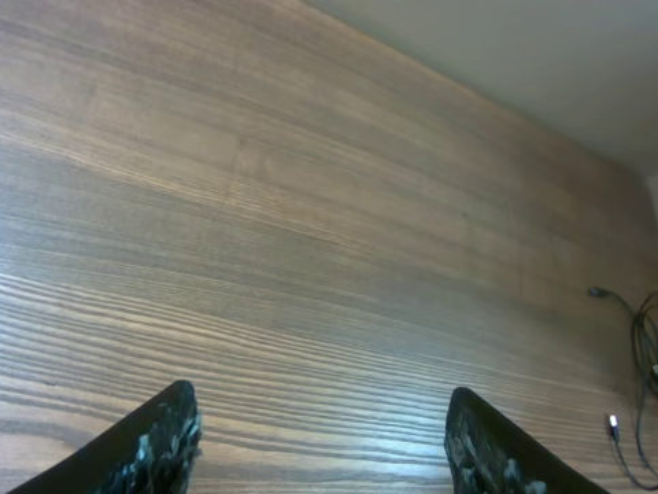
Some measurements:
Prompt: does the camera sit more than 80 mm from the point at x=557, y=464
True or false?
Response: False

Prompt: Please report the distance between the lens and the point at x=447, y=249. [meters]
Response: 0.648 m

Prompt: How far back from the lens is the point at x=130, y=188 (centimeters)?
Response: 45.9 cm

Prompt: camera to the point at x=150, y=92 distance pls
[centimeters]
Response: 50.5 cm

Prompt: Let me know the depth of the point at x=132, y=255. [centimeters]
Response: 43.8 cm

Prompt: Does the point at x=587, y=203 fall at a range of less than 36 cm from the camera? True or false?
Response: False

